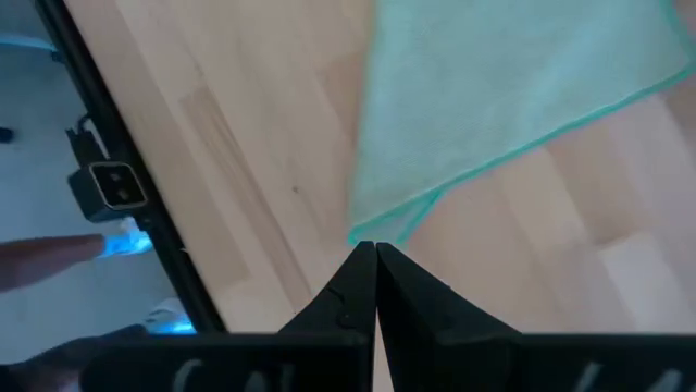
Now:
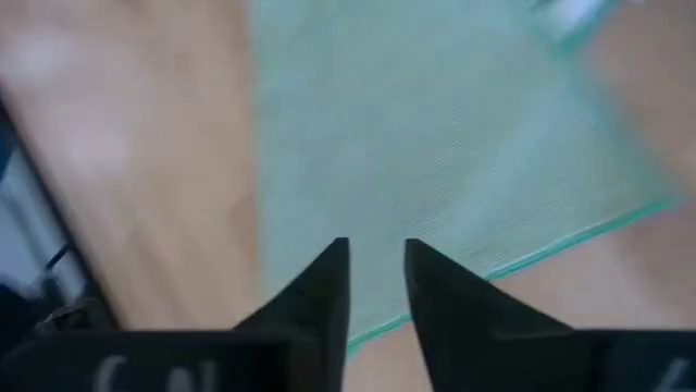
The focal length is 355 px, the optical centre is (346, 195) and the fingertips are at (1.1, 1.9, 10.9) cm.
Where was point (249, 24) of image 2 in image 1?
out of view
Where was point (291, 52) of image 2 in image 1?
out of view
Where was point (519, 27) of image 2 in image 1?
out of view
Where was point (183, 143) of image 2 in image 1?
out of view
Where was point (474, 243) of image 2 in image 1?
[558, 96]
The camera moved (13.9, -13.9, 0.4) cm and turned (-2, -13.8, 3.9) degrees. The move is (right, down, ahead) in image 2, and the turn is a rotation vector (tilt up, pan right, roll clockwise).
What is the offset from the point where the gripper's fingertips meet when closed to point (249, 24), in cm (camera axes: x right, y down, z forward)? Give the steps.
Same point in image 1: out of view, so can't triangulate
Estimated depth ≈ 26.9 cm
Right of the camera ≈ -7.4 cm
Down from the camera ≈ -13.1 cm
Offset = (right, down, depth) - fingertips = (-7.4, -13.1, 26.9) - (1.1, 1.9, 10.9) = (-8.5, -15.0, 16.0) cm
Would the fingertips close on that exact spot? no
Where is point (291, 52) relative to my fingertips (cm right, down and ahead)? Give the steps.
Same point in image 1: out of view, so can't triangulate
Estimated depth ≈ 25.9 cm
Right of the camera = (x - centre x) · depth / focal length = (291 - 346) · 25.9 / 355 = -4.0 cm
Down from the camera = (y - centre y) · depth / focal length = (52 - 195) · 25.9 / 355 = -10.4 cm
Offset = (right, down, depth) - fingertips = (-4.0, -10.4, 25.9) - (1.1, 1.9, 10.9) = (-5.1, -12.3, 15.0) cm
Would the fingertips close on that exact spot? no
